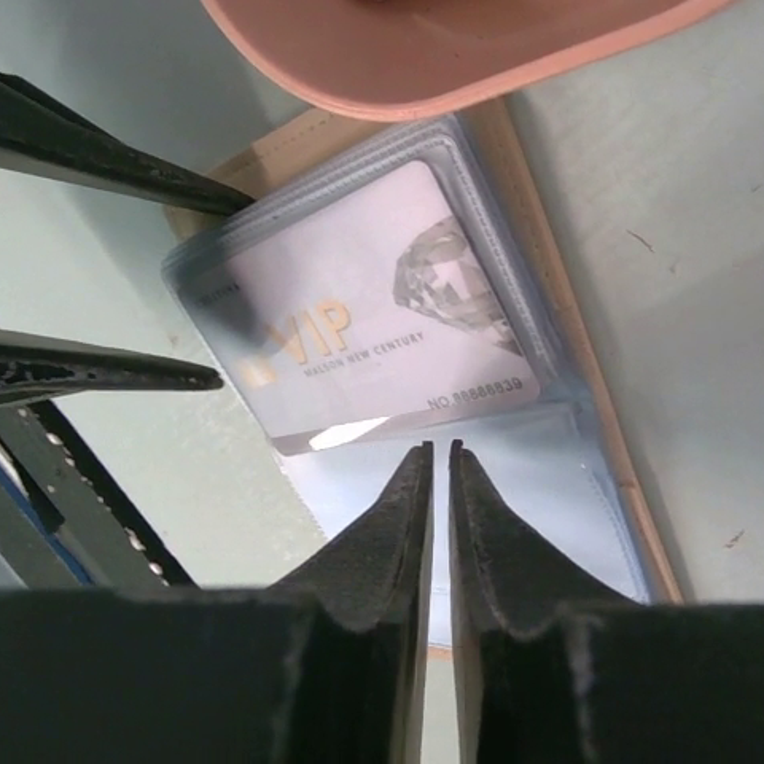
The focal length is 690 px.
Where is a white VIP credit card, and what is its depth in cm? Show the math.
Location: (349, 314)
Opposite edges: (300, 219), (406, 428)
Span in pixels = √((406 - 300)² + (428 - 219)²) = 234 px
Actual span ≈ 5.4 cm
Distance from the camera = focal length × actual span / span in pixels = 690 × 5.4 / 234 = 15.9 cm
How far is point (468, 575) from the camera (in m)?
0.08
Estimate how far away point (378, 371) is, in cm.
16.1
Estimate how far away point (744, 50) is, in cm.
11.1
